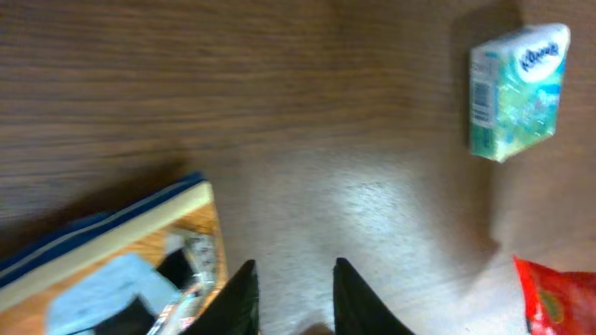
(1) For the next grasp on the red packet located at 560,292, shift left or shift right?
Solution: right
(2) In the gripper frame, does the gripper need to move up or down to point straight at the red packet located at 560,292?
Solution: down
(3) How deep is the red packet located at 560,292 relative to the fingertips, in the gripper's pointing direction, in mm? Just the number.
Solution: 116
